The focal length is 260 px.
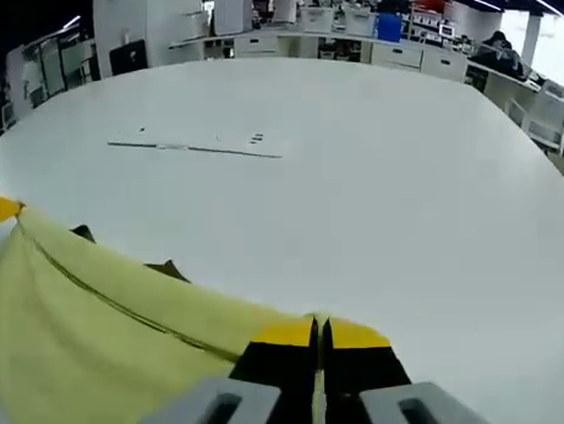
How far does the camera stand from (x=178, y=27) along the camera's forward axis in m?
1.947

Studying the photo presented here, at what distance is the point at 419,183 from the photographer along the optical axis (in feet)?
0.713

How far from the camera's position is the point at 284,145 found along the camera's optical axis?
0.275 meters

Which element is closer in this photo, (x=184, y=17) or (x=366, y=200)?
(x=366, y=200)

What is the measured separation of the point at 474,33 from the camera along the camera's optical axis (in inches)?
129.57

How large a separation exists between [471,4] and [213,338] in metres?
6.785

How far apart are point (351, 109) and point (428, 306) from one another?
30.3 centimetres

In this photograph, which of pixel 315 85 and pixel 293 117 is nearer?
pixel 293 117

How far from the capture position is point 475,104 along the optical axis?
42.0cm

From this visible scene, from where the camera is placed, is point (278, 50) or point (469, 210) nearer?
point (469, 210)

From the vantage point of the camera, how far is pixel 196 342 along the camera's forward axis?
122 mm

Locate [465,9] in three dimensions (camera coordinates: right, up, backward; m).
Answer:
(3.697, 4.276, -3.073)

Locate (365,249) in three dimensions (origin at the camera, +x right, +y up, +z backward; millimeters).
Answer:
(56, -26, -169)

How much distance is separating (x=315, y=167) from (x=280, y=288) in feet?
0.428

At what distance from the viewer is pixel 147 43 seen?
1931 mm

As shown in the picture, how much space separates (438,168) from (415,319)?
0.177 meters

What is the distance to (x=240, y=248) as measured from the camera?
6.92 inches

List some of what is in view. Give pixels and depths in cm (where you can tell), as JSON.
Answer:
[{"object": "garment", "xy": [83, 332]}, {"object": "white table", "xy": [425, 204], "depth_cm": 19.6}]
